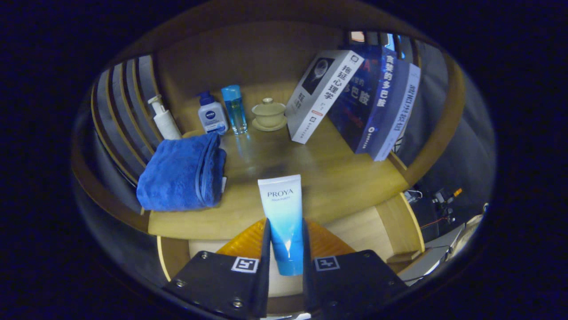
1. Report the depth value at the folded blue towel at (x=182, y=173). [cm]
Depth: 17.9 cm.
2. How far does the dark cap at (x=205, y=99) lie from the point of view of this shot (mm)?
I'd estimate 258 mm.
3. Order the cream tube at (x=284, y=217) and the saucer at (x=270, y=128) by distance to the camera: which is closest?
That's the cream tube.
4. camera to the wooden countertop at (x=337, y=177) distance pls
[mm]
The wooden countertop at (x=337, y=177) sits about 246 mm away.
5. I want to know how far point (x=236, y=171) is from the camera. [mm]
262 mm from the camera.
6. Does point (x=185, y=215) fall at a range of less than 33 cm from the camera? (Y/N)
Y
